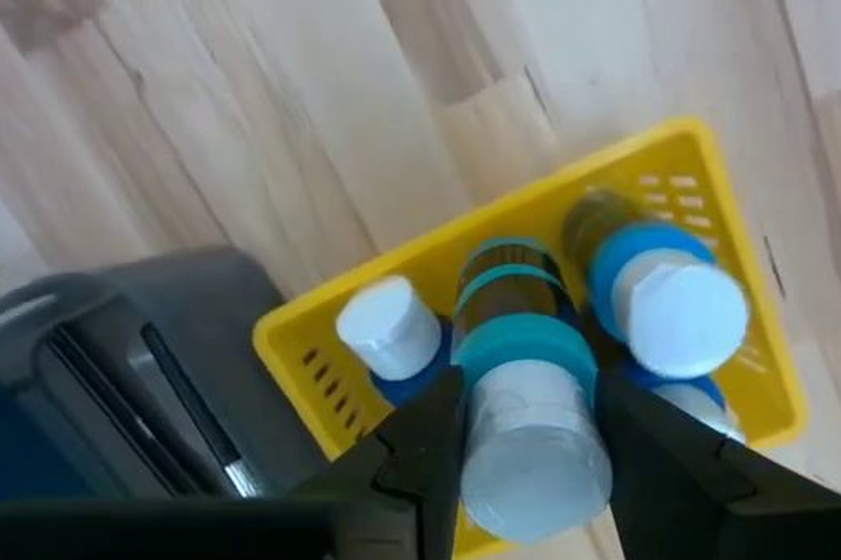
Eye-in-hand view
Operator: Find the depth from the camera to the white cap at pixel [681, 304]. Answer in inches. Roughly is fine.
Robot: Somewhere near 5 inches.
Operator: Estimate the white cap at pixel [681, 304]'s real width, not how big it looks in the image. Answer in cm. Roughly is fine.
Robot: It measures about 3 centimetres.
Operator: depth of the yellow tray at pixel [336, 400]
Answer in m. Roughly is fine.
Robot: Approximately 0.19 metres.
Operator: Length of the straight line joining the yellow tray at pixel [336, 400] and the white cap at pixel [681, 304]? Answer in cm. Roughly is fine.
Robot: Roughly 13 centimetres.
